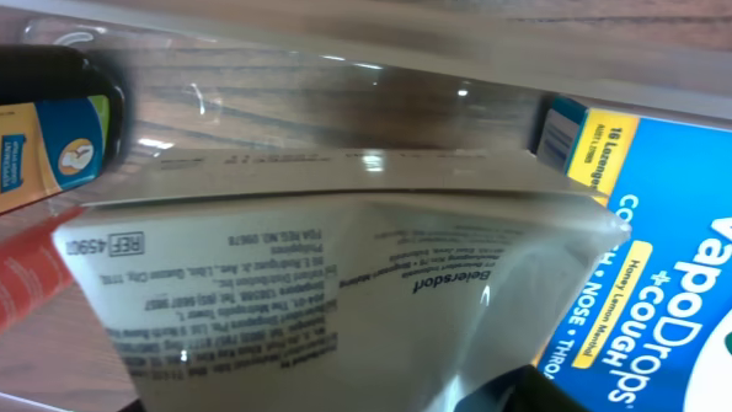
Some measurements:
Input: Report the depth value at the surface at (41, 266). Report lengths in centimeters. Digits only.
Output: 13.8
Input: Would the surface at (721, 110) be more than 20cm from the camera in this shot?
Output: No.
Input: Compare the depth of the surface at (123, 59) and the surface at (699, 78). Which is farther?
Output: surface at (123, 59)
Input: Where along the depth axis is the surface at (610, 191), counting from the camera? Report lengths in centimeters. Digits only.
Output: 10.5
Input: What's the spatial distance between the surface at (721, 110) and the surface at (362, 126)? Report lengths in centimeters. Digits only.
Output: 11.6
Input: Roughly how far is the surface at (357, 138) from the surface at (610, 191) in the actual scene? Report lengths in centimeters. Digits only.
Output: 8.2
